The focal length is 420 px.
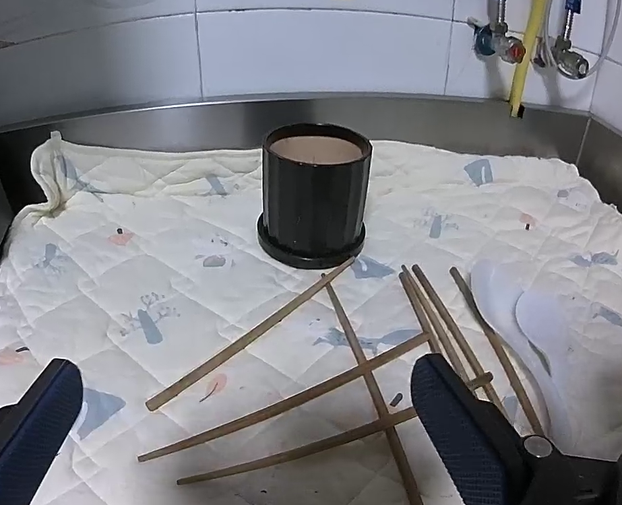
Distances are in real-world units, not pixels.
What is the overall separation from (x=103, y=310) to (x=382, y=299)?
0.26 m

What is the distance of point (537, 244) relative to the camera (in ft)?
1.51

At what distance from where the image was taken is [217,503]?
22.1cm

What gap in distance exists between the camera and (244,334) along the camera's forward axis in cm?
33.5

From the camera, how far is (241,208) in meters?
0.48

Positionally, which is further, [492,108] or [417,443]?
[492,108]

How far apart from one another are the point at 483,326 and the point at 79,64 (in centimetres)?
53.0

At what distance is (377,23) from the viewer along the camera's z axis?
18.17 inches

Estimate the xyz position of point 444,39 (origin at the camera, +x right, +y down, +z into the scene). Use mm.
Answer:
(191, -282, 489)

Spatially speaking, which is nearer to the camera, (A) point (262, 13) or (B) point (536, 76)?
(A) point (262, 13)

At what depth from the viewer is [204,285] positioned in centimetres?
37.8

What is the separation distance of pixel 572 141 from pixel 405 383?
567 millimetres

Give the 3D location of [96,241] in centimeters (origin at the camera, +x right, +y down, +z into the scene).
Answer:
(-23.6, -1.1, 41.5)

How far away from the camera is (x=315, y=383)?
0.30 m

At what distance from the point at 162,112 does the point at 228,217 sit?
151 millimetres

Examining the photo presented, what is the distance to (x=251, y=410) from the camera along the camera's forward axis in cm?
27.9

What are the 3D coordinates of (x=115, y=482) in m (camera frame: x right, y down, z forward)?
(-0.122, 0.154, 0.220)

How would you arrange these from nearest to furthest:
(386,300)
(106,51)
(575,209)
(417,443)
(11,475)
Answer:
(11,475) → (417,443) → (386,300) → (106,51) → (575,209)

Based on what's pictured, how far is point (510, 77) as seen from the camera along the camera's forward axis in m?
0.54

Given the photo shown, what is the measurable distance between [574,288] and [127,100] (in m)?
0.57

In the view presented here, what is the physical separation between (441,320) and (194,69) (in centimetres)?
39.1

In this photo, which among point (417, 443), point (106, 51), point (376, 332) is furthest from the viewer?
point (106, 51)
